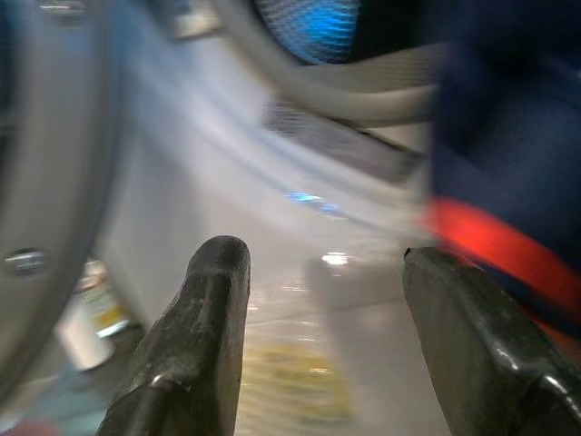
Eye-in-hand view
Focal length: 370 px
From the camera's point of view, is the spot at column 306, row 362 more than 50 cm away?
no
Need the farther of the spot at column 477, row 391 and the spot at column 252, row 193 from the camera.
The spot at column 252, row 193 is further.
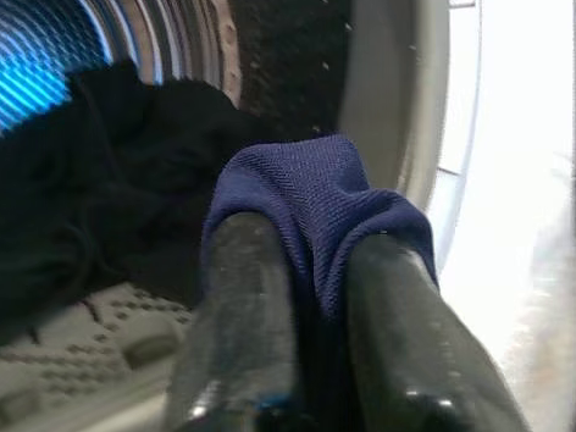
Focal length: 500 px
From the camera's point of view, is the spot at column 454, row 67 more than 20 cm away?
yes
Need the farther of the spot at column 366, row 253 and the spot at column 153, row 266 from the camera.
The spot at column 153, row 266 is further.
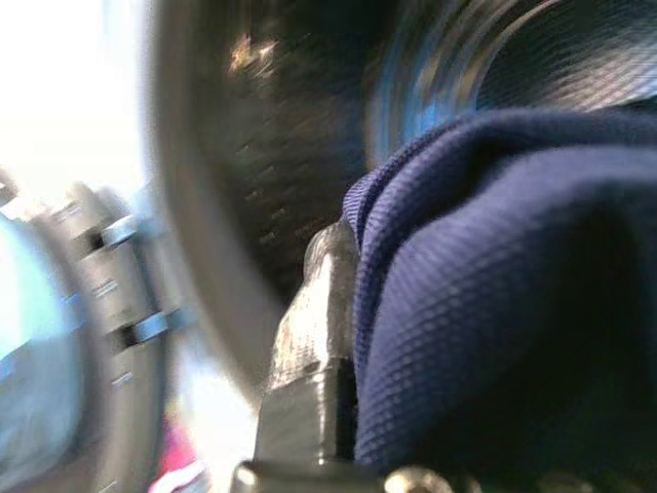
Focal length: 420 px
From the camera's point of view, is the spot at column 446, row 303 more than 2.4 cm away?
yes
Need the farther of the spot at column 138, row 242 and the spot at column 282, row 373 from the camera.
The spot at column 138, row 242 is further.
